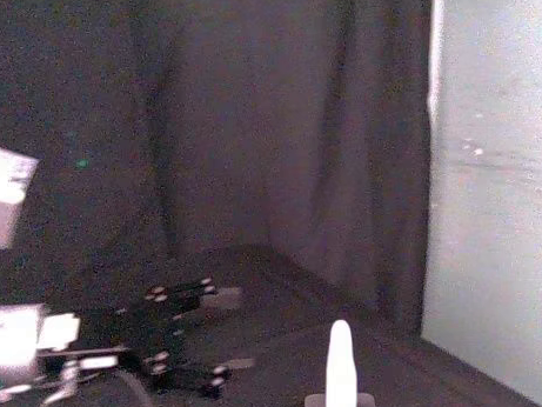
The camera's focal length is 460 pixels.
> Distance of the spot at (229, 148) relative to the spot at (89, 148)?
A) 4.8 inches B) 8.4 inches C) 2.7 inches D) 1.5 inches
B) 8.4 inches
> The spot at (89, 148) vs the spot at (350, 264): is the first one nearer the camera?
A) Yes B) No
A) Yes
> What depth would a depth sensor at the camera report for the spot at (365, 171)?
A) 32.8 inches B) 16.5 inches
A) 32.8 inches
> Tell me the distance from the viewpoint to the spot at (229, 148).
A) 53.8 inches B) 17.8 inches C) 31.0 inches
C) 31.0 inches
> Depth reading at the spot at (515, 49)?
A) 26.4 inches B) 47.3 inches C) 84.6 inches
A) 26.4 inches
